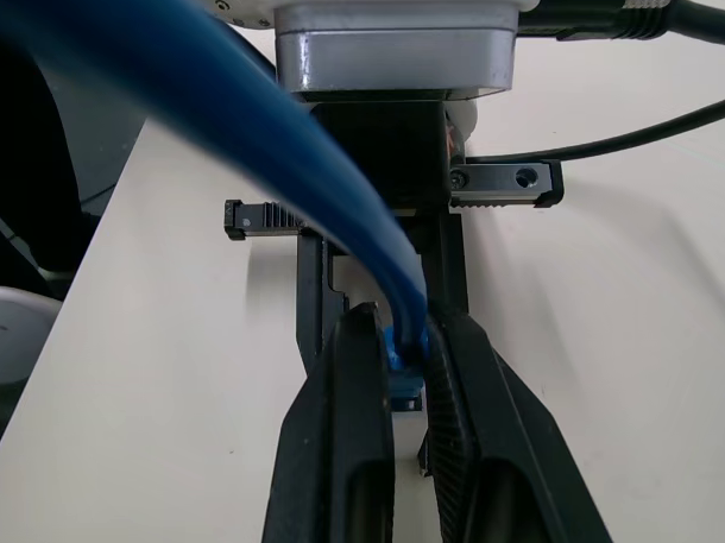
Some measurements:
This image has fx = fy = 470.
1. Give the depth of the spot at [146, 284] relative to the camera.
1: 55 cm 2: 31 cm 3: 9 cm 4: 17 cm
4: 17 cm
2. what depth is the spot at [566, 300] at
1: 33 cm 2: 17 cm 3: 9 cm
2: 17 cm
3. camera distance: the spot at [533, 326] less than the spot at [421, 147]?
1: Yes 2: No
2: No
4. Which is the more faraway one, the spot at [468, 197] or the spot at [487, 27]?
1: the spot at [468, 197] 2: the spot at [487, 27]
1: the spot at [468, 197]
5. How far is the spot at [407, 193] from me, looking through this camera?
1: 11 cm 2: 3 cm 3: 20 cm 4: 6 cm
1: 11 cm
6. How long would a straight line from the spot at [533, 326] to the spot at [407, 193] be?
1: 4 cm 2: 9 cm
2: 9 cm
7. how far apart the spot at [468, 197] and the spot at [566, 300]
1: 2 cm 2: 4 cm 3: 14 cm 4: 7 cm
4: 7 cm
